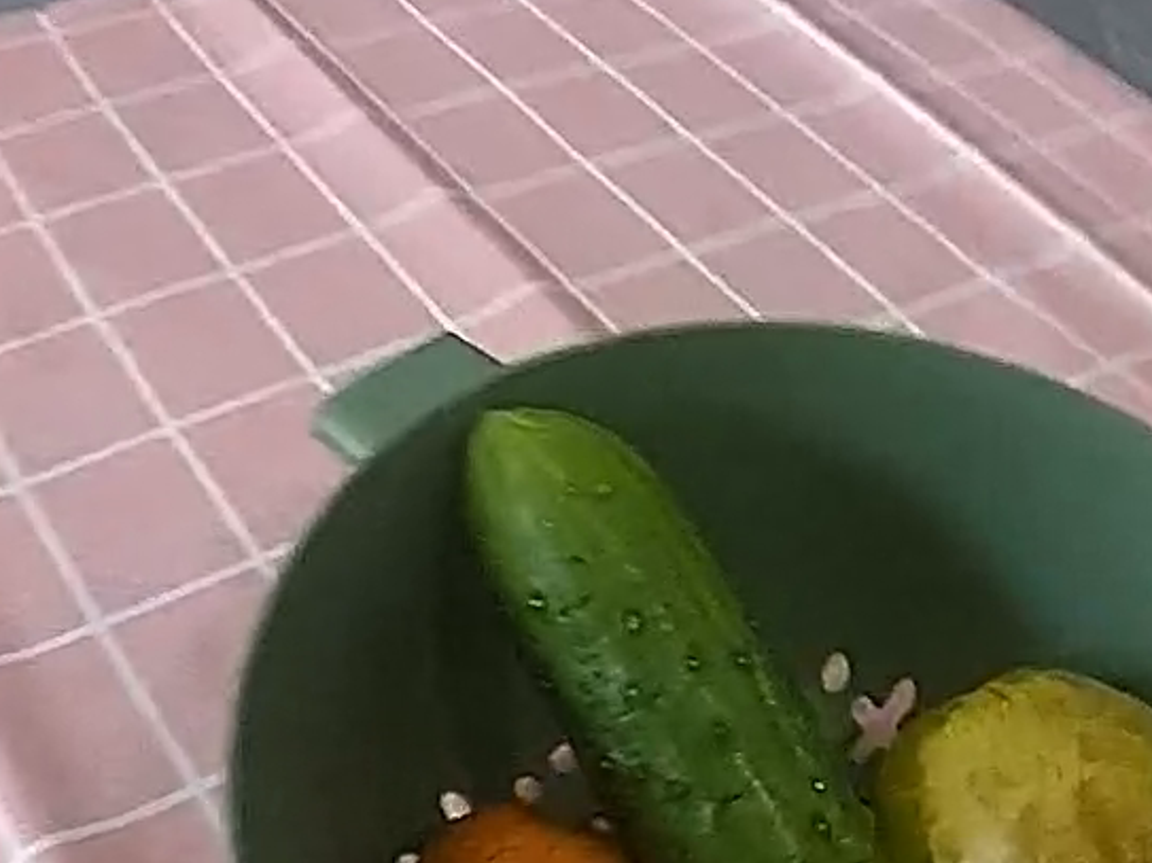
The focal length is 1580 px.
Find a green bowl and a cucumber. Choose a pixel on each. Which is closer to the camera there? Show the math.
Green bowl: at (921, 516), depth ≈ 30.0 cm
Cucumber: at (722, 783), depth ≈ 24.0 cm
Depths: 24.0 < 30.0
Closer to the camera: cucumber
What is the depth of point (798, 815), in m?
0.24
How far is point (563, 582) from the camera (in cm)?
24.3
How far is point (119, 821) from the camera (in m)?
0.28
